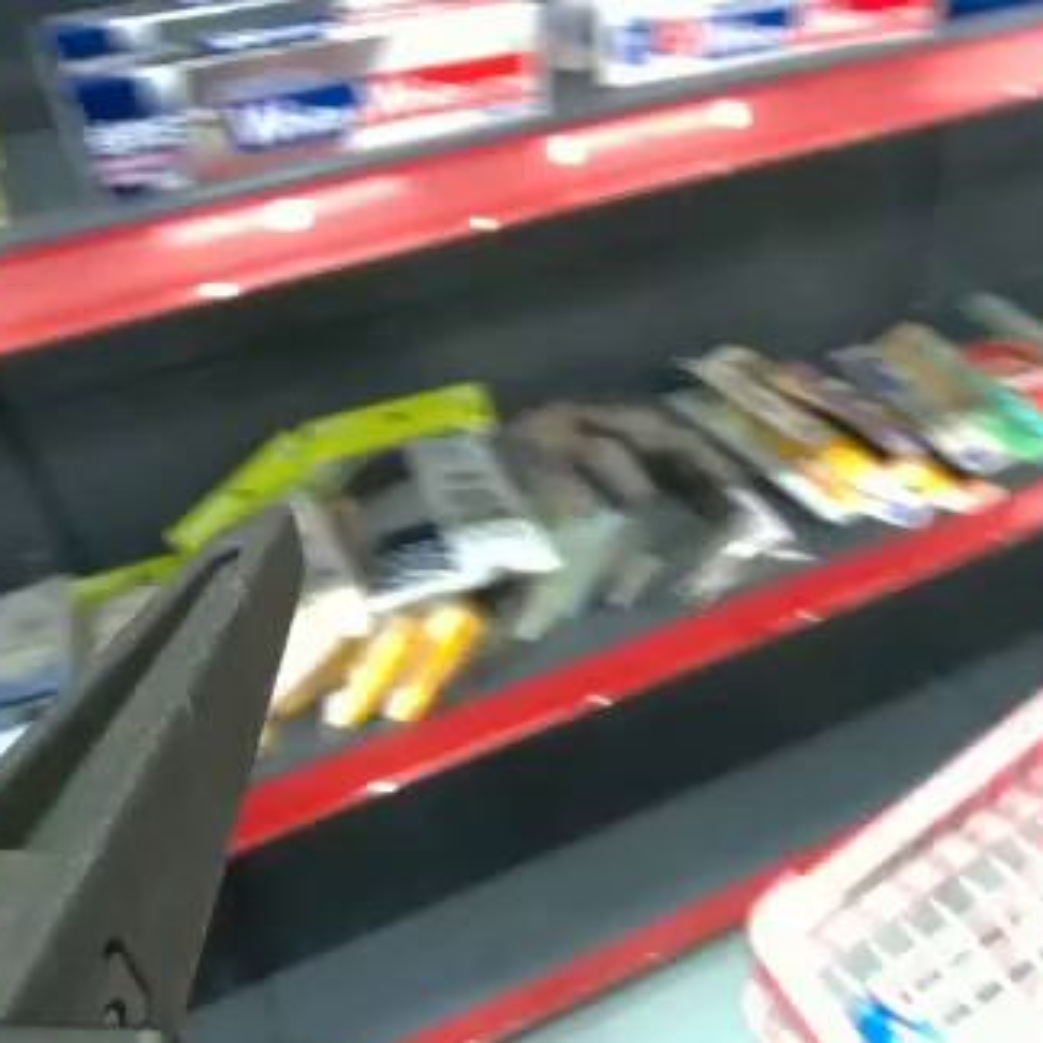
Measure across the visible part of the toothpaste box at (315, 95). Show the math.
Real span ≈ 23.8 cm
Opposite edges: (78, 137), (538, 56)
Span in the image = √((538 − 78)² + (137 − 56)²) = 467 px
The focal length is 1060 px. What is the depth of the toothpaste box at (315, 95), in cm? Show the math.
Distance from the camera = focal length × real span / span in the image = 1060 × 23.8 / 467 = 54.0 cm
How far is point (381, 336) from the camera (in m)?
0.958
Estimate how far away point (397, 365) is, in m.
0.984
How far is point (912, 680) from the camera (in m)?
1.286
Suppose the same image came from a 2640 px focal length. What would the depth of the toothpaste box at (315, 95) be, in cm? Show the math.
Distance from the camera = focal length × real span / span in the image = 2640 × 23.8 / 467 = 134.5 cm
